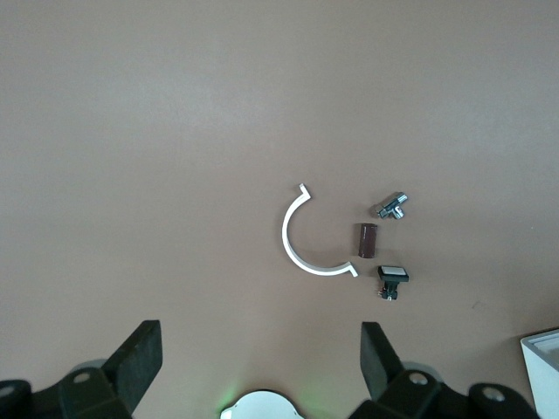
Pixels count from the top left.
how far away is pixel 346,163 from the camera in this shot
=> The estimated depth of pixel 346,163 from the camera is 61.6 centimetres.
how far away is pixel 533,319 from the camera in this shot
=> The estimated depth of pixel 533,319 from the camera is 65.1 centimetres.
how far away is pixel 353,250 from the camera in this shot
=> The estimated depth of pixel 353,250 from the camera is 64.5 centimetres.
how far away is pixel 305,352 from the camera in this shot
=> The estimated depth of pixel 305,352 from the camera is 69.1 centimetres.
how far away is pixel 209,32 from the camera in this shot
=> The estimated depth of pixel 209,32 from the camera is 58.7 centimetres.
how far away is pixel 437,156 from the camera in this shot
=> The estimated depth of pixel 437,156 from the camera is 60.5 centimetres.
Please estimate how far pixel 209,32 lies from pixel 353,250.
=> The distance from pixel 209,32 to pixel 353,250 is 47.0 centimetres.
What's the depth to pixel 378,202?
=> Measured from the camera, pixel 378,202 is 62.6 centimetres away.
